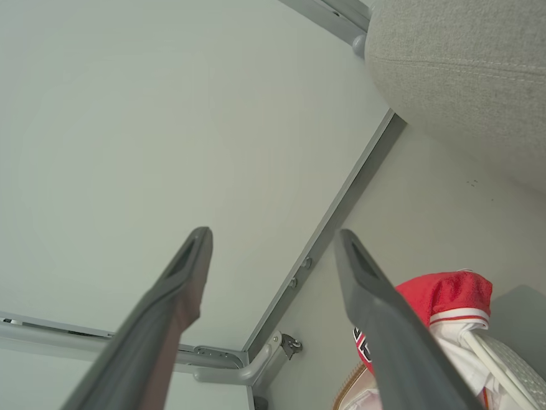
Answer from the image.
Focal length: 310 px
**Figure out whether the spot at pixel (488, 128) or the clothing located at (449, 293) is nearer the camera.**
The spot at pixel (488, 128) is the nearer one.

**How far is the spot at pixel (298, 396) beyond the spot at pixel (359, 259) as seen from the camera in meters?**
Around 0.726 meters deeper.

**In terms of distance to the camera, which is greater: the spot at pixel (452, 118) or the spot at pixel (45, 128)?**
It's the spot at pixel (45, 128).

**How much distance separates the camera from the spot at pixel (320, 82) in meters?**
Around 0.712 meters.

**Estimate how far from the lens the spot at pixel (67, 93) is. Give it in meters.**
Looks like 0.615 meters.

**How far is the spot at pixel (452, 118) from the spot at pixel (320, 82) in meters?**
My estimate is 0.445 meters.

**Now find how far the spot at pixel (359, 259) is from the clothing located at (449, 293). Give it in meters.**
I'd say 0.345 meters.

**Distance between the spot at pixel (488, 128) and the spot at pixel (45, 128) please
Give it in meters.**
~0.756 meters

